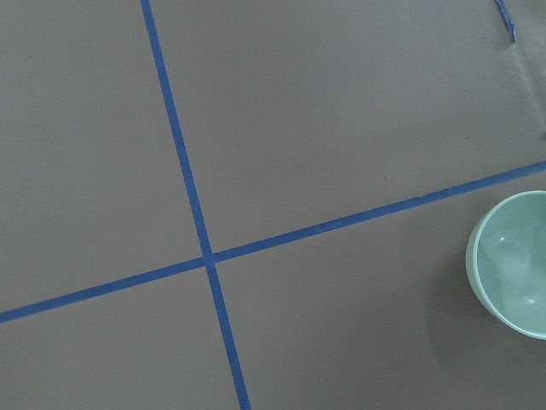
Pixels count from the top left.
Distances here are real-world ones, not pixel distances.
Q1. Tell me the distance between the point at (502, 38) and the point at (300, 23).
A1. Approximately 23.7 centimeters.

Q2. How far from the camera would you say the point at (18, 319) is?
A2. 39.8 centimeters.

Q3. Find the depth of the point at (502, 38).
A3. 46.1 centimeters, roughly.

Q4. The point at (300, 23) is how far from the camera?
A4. Maybe 45.8 centimeters.

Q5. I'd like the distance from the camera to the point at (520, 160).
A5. It's about 43.8 centimeters away.

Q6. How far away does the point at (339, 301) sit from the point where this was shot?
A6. About 40.8 centimeters.

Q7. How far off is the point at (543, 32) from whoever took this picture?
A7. Its depth is about 46.4 centimeters.

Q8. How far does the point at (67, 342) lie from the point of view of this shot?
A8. Maybe 39.5 centimeters.

